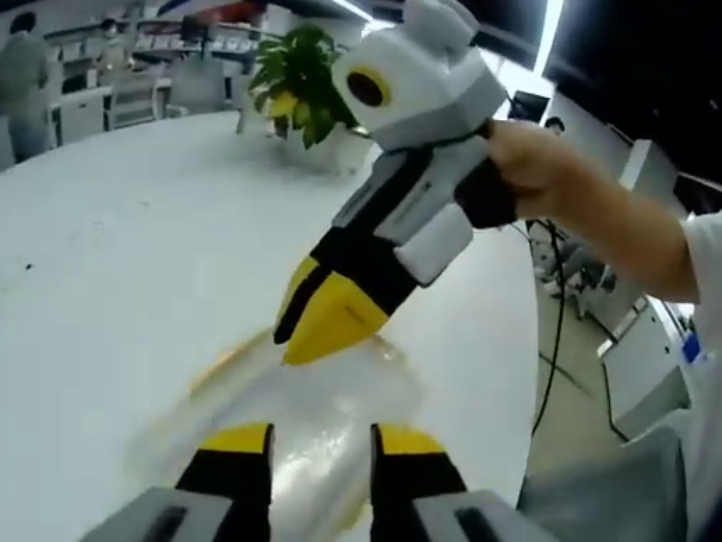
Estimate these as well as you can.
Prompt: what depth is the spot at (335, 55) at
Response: 18.2 inches or so.

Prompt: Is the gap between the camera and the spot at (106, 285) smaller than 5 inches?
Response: No.

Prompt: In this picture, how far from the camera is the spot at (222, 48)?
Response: Close to 156.0 inches.

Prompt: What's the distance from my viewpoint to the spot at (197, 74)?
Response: Close to 69.1 inches.

